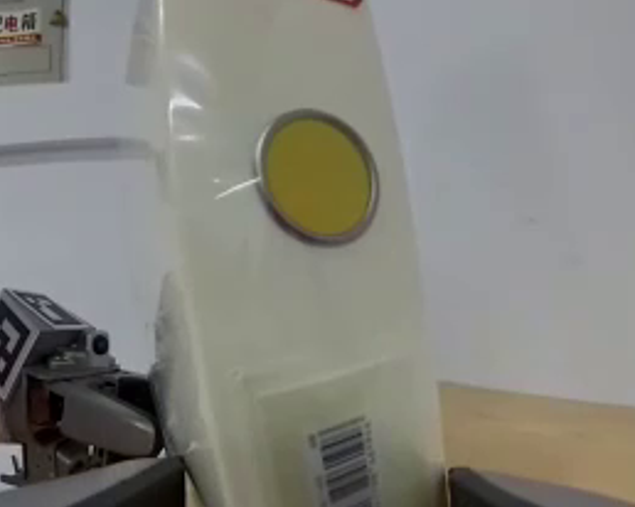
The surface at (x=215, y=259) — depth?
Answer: 8.3 centimeters
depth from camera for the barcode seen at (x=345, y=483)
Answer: 8.7 centimeters
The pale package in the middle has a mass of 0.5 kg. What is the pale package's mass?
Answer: The pale package's mass is 0.5 kg.
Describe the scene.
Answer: A tall, pale, glossy package with a yellow circle and a barcode fills the middle of the view. Behind it are a plain whitish wall and a tan surface. On the left is a dark mechanical device with black-and-white square markers.
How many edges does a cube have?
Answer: Twelve edges
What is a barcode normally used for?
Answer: It is scanned to identify a product, such as at a checkout.
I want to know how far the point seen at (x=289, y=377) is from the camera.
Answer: 8.5 centimeters
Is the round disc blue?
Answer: No, the round disc is yellow.
